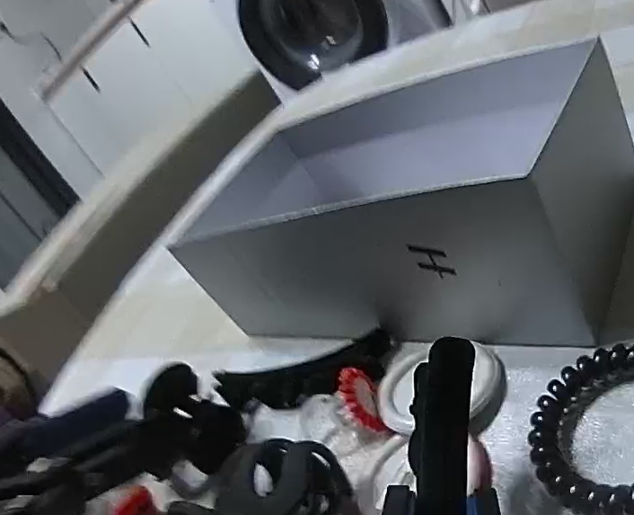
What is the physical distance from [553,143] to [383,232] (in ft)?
0.182

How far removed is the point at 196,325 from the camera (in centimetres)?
33.8

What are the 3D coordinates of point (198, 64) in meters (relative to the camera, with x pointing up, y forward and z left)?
(0.686, 1.856, 0.442)

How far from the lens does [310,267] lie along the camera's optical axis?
19.7 centimetres

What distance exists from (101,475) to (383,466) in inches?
3.87

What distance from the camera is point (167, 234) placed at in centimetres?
54.0

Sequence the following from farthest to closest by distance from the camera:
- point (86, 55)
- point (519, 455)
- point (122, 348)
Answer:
point (86, 55) > point (122, 348) > point (519, 455)

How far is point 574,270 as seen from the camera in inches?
5.63

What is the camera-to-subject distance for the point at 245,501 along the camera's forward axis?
0.149m

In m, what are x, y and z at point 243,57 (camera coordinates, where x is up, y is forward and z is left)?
(0.646, 1.710, 0.258)

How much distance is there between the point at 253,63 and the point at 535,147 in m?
1.591

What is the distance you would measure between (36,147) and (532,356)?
102.15 inches

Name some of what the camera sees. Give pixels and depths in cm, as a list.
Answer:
- long black hair clip [445, 445]: 11.6 cm

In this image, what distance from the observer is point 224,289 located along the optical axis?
255mm

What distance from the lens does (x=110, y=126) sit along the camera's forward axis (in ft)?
7.450

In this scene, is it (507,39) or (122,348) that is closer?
(122,348)

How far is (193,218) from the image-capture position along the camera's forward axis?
0.271 metres

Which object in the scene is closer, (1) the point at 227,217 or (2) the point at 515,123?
(2) the point at 515,123
